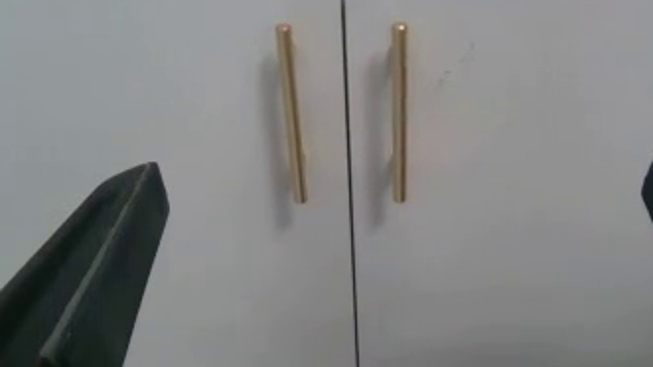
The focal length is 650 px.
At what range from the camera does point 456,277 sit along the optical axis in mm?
566

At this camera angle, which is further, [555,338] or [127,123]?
[555,338]

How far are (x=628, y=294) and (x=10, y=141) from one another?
1.775 feet

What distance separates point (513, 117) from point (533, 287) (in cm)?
17.6

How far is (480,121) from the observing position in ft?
1.585

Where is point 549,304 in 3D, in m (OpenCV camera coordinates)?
(0.206, 0.112, 0.582)

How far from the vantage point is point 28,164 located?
0.523 meters

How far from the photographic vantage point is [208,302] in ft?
1.947

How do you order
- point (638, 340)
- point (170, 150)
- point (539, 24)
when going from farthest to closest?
point (638, 340), point (170, 150), point (539, 24)

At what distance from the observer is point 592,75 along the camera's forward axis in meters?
0.461

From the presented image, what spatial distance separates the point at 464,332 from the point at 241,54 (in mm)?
332

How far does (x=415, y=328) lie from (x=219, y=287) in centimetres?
18.5

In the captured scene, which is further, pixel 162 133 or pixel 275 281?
pixel 275 281

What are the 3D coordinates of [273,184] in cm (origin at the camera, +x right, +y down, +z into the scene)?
(-4.2, 0.1, 52.1)

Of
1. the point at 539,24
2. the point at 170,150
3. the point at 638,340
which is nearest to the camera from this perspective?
the point at 539,24

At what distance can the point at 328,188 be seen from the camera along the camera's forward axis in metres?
0.519

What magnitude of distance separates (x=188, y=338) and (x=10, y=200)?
0.200 m

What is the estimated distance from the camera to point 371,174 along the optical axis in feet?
1.676

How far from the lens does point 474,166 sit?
1.655ft

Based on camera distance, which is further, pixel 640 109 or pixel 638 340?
pixel 638 340

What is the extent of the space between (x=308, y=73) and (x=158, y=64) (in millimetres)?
107

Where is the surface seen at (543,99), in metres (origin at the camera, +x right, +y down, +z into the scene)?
(0.161, -0.062, 0.472)

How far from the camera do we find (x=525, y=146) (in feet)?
1.619
